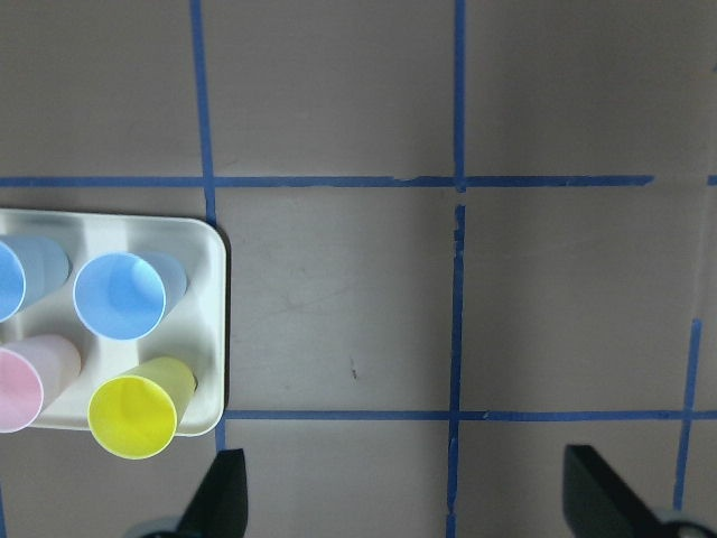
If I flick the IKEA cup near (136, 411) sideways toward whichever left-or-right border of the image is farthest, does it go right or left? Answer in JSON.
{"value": "right"}
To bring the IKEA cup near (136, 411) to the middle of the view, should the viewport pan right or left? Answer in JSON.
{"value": "left"}
